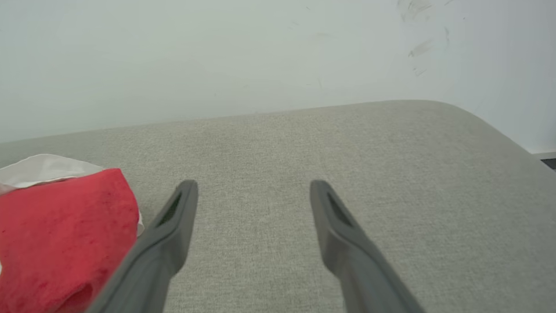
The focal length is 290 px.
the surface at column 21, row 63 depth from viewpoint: 55.0 cm
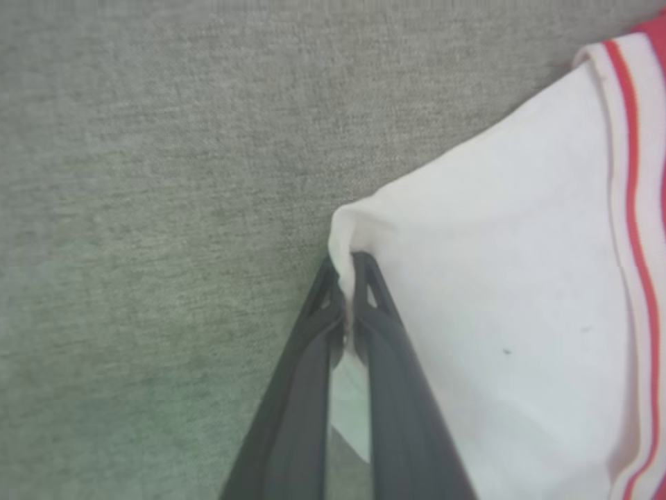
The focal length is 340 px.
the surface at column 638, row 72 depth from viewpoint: 9.3 cm
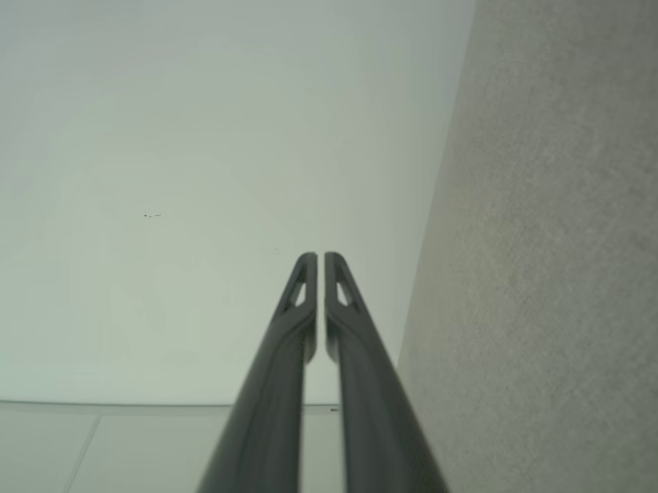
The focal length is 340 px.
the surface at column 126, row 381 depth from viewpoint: 88.3 cm
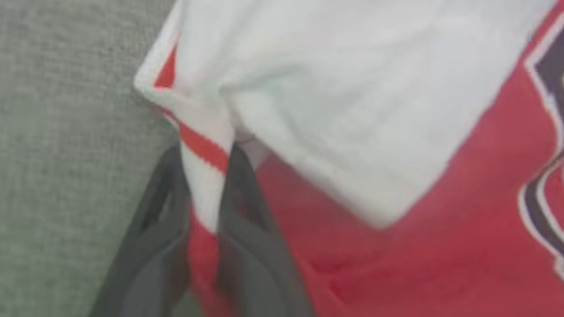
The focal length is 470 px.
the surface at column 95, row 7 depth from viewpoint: 9.9 cm
